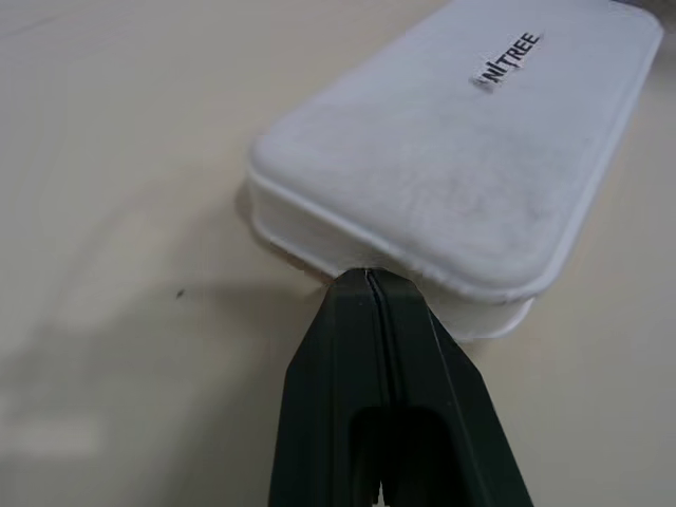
[request] Compute the depth of the point at 314,227 in camera coordinates. In centimetres, please. Round it. Return JSON.
[reply] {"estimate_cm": 10}
[request] Estimate the distance between the camera and the point at 484,305. In centimetres, please. Round it. Return JSON.
[reply] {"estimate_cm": 9}
[request] distance camera the point at 427,193
In centimetres, please. Round it. Return JSON.
[reply] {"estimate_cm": 10}
[request] Which sits further from the lens, the point at 307,267 or the point at 363,217? Return JSON.
[reply] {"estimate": "point at 307,267"}
[request] Measure the point at 314,227 to the point at 427,193, straight line. In centimetres, please. Round it. Return JSON.
[reply] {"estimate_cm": 3}
[request] Say how far the point at 474,225 is from the point at 484,305. In centimetres, please. Round it. Return JSON.
[reply] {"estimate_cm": 2}
[request] Depth estimate for the point at 3,445, please. In centimetres, please. Round it. Return JSON.
[reply] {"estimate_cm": 9}
